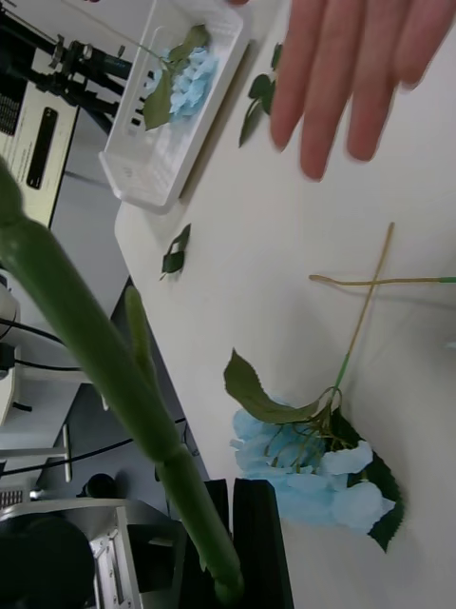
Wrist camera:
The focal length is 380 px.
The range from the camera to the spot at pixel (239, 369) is 35.6 cm.
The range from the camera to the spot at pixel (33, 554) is 40.5 cm.
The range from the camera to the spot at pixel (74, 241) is 258.9 cm.
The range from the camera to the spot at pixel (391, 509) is 29.4 cm.
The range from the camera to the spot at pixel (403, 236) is 34.1 cm.
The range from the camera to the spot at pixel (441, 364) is 29.6 cm.
